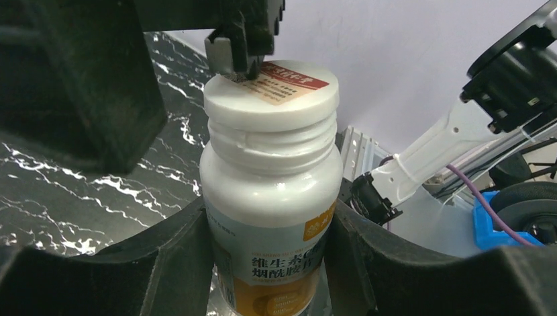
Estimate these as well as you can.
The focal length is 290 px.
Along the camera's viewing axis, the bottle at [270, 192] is 84 millimetres out.
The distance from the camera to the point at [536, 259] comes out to 34 millimetres.
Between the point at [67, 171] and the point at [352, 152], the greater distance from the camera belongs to the point at [352, 152].
